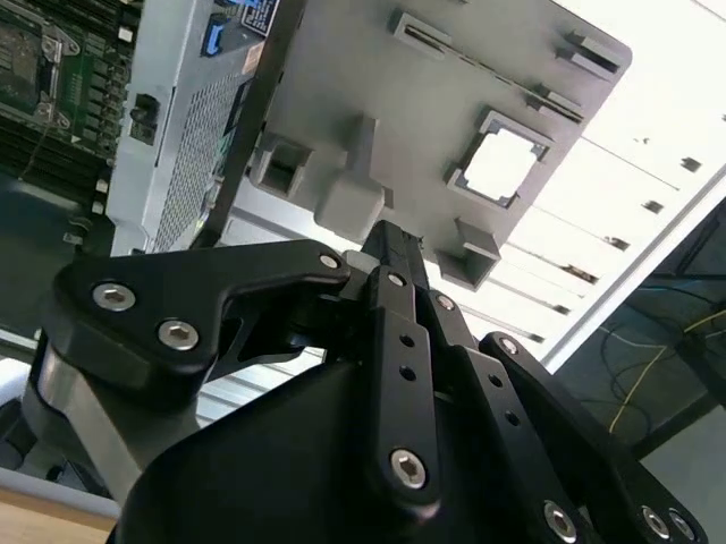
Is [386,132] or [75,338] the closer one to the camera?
[75,338]

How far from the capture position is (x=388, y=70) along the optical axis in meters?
0.314

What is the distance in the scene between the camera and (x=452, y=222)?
37.4 cm

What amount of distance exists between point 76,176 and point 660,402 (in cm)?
189.7

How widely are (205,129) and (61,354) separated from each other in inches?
7.97

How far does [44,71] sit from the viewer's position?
0.311 meters

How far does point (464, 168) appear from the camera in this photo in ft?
1.107

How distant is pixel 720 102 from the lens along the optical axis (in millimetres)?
323

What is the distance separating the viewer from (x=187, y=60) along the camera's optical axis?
0.171 m

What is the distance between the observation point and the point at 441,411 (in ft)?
0.290

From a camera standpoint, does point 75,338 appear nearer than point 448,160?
Yes

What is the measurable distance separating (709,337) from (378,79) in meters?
1.600

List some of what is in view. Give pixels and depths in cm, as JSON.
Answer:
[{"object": "cpu", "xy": [499, 164], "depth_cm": 33.1}]

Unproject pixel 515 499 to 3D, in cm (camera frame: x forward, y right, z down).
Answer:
(6.6, 2.3, 3.4)

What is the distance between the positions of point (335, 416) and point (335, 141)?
0.294 meters

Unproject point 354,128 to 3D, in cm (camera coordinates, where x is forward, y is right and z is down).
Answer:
(33.6, -0.5, -10.6)

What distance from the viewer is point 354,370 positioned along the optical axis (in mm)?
89

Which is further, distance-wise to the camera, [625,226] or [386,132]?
[625,226]
